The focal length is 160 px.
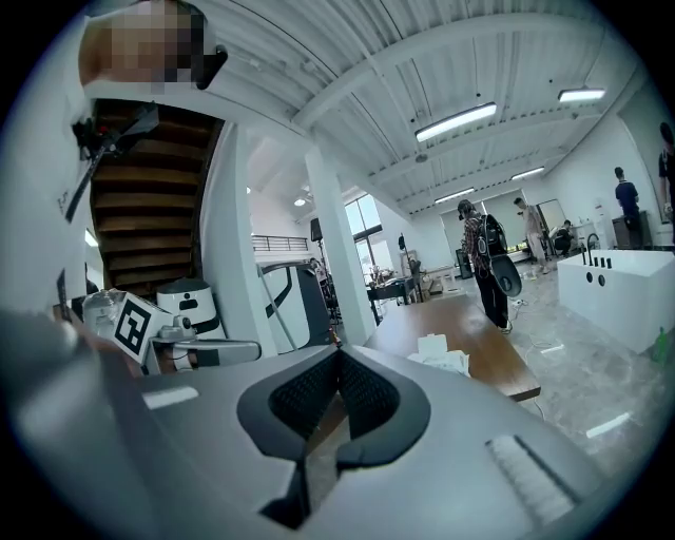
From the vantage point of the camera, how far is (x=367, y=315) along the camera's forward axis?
149.5cm

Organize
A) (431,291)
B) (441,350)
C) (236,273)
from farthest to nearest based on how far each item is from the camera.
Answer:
(431,291) → (236,273) → (441,350)

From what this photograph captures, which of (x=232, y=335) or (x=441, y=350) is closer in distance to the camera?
(x=441, y=350)

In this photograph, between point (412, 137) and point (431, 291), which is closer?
point (412, 137)

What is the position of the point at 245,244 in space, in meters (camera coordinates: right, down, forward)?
(-0.627, -0.173, 0.965)

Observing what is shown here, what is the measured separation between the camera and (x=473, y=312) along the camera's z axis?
673 mm

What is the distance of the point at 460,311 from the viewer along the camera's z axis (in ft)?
2.471

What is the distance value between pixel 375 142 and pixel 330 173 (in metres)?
1.168

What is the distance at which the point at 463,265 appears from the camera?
4.618m

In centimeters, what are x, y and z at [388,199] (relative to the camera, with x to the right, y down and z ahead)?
(126.0, -180.0, 378.9)

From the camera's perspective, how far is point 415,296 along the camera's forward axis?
133.12 inches

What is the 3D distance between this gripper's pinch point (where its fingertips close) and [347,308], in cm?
144.3

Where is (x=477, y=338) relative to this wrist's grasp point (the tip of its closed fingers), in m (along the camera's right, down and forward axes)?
(0.521, 0.201, 0.352)

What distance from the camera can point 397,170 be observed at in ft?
8.374

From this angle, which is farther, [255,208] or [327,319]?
[255,208]

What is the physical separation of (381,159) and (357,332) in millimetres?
2813

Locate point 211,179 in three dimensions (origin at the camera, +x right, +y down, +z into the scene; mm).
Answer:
(-1610, -1139, 1529)

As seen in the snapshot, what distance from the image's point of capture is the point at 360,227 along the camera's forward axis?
23.243 feet

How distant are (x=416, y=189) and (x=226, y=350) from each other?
4.819 m

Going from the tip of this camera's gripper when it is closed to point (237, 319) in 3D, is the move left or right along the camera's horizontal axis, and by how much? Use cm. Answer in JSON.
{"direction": "left", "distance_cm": 80.6}

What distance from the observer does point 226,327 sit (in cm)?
144.4

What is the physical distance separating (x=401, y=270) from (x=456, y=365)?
6248mm

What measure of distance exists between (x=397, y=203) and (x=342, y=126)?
10.777 feet

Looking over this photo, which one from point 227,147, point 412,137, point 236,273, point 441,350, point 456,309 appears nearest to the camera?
point 441,350

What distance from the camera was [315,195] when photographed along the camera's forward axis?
1.625 metres

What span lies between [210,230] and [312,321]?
5.202 feet

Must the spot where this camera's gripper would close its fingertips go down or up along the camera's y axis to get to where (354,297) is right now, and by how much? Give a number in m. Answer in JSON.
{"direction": "down", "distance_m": 0.204}
